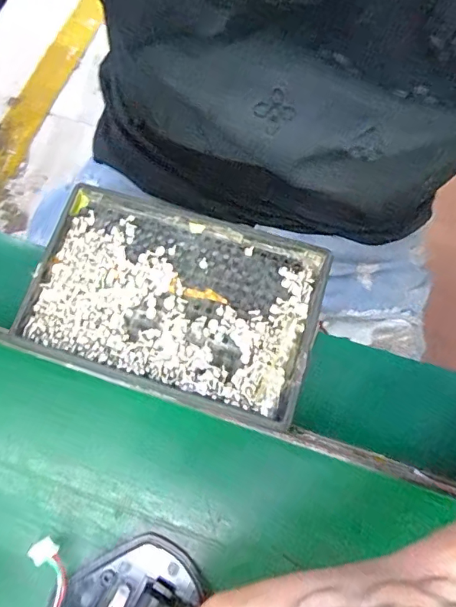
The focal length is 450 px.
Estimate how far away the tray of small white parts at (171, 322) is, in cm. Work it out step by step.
Edges: (39, 264), (313, 345)
Physical size: about 14.0 cm
Size in pixels = sqrt((313 - 39)^2 + (345 - 264)^2) = 286 px
Depth = focal length * physical size / size in pixels = 450 * 14.0 / 286 = 22.0 cm
